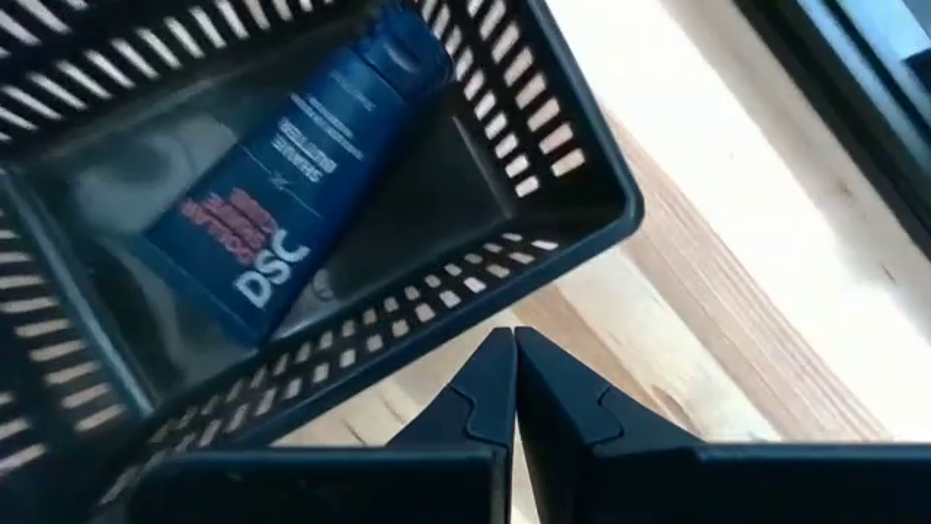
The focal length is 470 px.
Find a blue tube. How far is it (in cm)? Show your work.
Location: (240, 239)
Edges: (190, 298), (447, 56)
Size in the image = sqrt((447 - 190)^2 + (298 - 56)^2) = 353 px
Actual size ≈ 10.4 cm
Depth = focal length * actual size / size in the image = 470 * 10.4 / 353 = 13.8 cm
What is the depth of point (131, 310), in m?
0.146
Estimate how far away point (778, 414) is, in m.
0.173
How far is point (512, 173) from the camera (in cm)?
15.2
